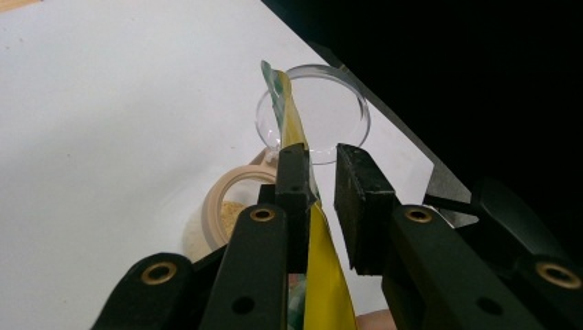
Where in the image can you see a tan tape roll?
[227,206]

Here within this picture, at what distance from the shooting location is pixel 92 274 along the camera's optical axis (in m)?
0.233

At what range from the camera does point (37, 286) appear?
8.46 inches

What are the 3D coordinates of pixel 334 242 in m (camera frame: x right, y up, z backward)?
(0.053, -0.093, -0.353)

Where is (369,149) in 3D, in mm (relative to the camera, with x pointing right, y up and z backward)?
(117, 23, -442)

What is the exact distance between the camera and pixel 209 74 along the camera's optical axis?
364 millimetres

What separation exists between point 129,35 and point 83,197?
19.5 cm

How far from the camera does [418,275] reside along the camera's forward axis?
6.0 cm

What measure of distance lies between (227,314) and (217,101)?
330mm

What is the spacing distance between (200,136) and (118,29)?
0.505ft

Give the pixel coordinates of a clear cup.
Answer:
(323,113)

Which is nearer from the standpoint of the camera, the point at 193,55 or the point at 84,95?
the point at 84,95

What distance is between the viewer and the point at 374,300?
0.342 meters

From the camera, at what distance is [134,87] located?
1.023 ft

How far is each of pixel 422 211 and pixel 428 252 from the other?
0.052ft

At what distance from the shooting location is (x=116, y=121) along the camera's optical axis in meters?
0.289

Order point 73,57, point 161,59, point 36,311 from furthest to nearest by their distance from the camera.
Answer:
point 161,59
point 73,57
point 36,311

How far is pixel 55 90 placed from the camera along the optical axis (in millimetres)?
275

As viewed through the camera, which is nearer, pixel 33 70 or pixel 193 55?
pixel 33 70
